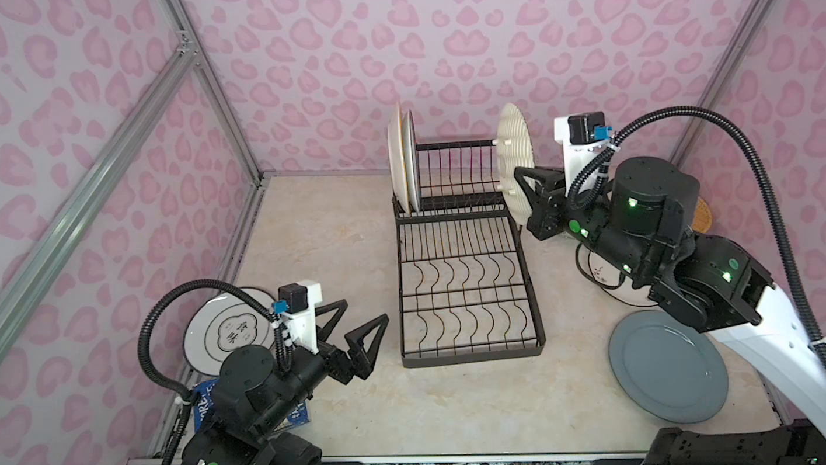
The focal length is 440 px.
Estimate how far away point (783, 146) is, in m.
0.88
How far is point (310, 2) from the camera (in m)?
0.91
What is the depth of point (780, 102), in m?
0.89
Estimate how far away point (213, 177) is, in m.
1.08
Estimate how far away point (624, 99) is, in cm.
109.6
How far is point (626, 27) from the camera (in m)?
0.95
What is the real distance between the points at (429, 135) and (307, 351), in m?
0.72
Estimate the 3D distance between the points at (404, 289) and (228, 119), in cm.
61.6
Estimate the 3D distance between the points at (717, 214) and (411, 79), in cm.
82.4
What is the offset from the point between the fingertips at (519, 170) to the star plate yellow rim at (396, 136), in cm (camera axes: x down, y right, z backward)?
-6.9, -18.0, -14.2
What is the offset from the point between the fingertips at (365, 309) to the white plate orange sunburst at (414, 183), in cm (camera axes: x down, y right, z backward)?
-20.6, 5.9, -26.0
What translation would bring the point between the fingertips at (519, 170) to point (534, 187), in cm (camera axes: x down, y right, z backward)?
2.3, 1.7, 1.3
